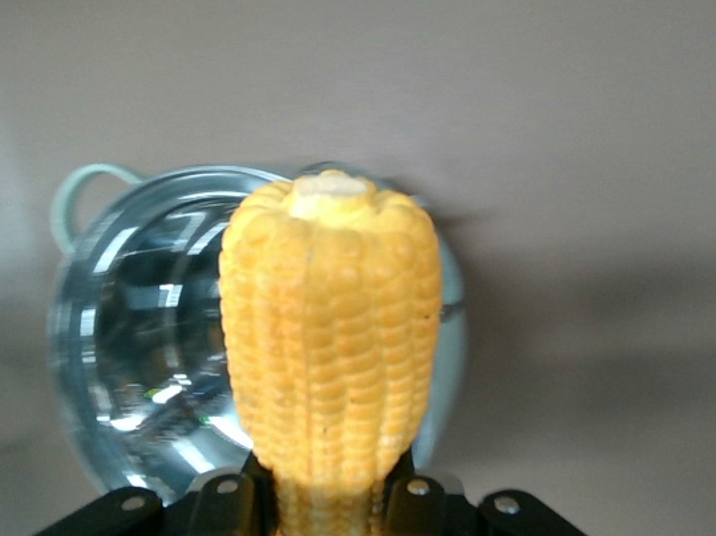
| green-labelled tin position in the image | not visible |
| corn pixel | (334, 354) |
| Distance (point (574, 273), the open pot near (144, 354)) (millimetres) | 293 |
